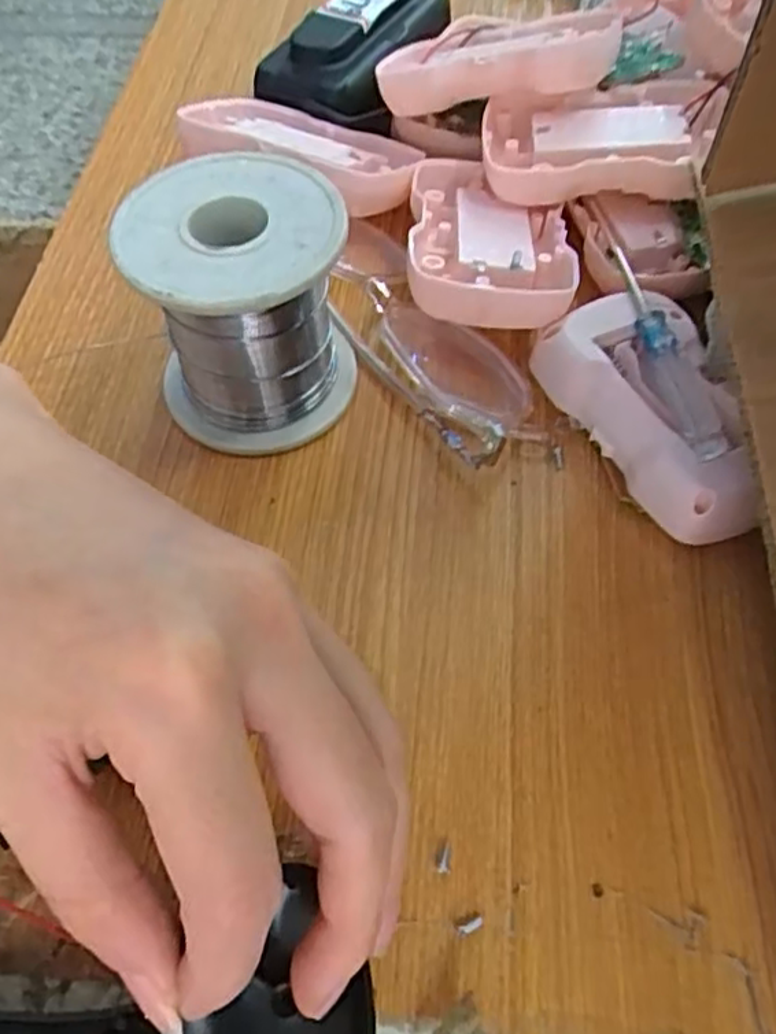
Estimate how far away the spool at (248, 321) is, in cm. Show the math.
Opposite edges: (231, 152), (231, 454)
Real span ~ 9.1 cm
Span in pixels = 454 - 152 = 302 px
Focal length ~ 790 px
Distance = focal length * real span / span in pixels = 790 * 9.1 / 302 = 23.8 cm
